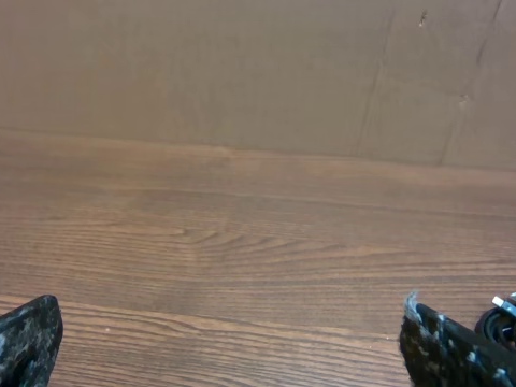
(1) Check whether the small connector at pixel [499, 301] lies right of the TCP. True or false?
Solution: True
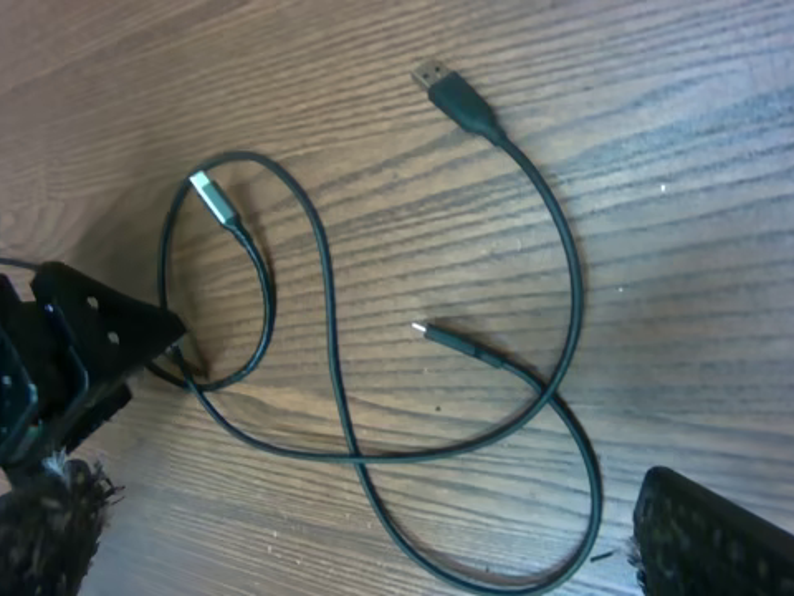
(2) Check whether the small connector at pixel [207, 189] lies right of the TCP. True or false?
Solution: False
